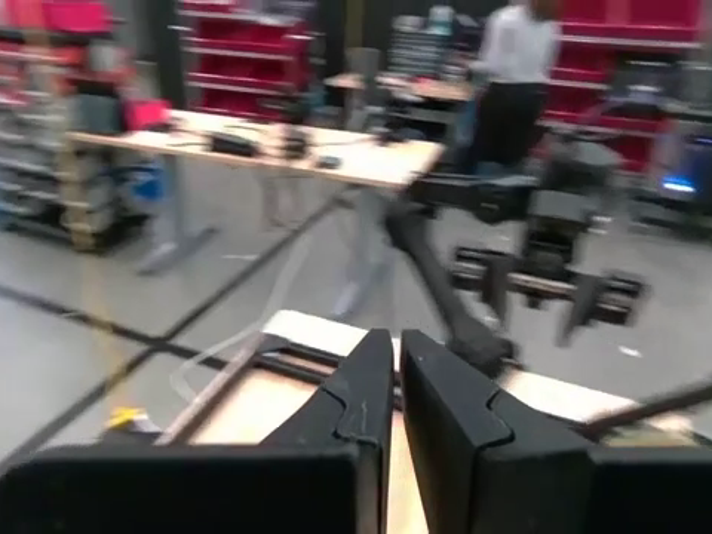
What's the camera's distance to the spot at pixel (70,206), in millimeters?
2729 mm.
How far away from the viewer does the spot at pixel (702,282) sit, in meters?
3.066 m.
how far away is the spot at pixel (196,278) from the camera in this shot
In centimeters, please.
281.2 cm.
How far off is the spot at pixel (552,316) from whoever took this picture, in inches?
104.2 in.
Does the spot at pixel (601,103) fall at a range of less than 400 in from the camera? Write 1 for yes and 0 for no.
1
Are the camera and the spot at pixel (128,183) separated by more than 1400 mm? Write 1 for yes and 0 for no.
1
